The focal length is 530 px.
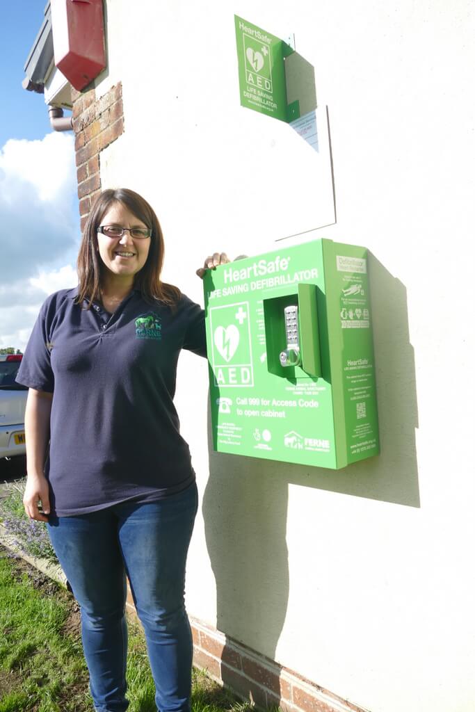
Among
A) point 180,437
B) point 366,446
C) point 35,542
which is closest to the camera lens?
point 366,446

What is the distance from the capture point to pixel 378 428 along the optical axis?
1707 mm

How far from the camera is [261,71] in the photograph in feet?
5.98

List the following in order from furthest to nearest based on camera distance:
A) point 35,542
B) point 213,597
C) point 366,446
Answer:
point 35,542, point 213,597, point 366,446

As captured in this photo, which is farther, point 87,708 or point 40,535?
point 40,535

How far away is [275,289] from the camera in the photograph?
1.66 metres

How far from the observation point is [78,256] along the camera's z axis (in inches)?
78.5

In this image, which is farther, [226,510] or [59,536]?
[226,510]

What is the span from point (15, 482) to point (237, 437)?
4172 mm

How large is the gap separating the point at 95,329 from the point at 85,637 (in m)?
1.14

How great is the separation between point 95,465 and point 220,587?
90 centimetres

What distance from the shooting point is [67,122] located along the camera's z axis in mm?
3496

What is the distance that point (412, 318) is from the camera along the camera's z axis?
1.60 metres

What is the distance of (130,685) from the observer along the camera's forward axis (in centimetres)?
228

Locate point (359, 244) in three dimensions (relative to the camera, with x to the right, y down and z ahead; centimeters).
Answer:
(39, -36, 171)

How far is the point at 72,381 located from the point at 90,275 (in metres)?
0.40

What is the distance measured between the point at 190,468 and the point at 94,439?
1.30ft

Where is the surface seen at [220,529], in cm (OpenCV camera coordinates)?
(-7, 75, 230)

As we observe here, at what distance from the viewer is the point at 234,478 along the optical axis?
7.28ft

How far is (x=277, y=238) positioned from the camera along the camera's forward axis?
6.45 feet

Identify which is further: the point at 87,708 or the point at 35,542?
the point at 35,542

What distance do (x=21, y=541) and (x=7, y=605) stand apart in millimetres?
895

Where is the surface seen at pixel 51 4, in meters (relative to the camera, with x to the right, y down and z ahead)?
(-1.06, -2.01, 3.05)
